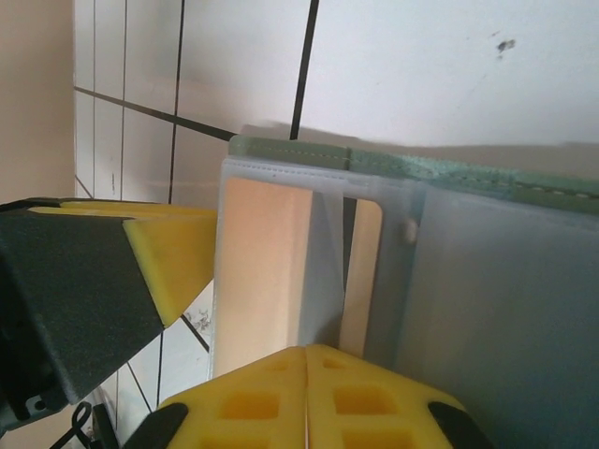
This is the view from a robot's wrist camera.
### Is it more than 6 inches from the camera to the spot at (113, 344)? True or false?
false

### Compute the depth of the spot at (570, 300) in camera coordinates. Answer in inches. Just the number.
2.2

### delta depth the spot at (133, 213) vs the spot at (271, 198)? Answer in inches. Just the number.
0.9

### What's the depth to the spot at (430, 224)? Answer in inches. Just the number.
2.9

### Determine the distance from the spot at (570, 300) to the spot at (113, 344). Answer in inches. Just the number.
4.5

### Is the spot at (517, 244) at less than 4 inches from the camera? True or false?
true

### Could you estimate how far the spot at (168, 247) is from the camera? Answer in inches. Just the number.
4.5

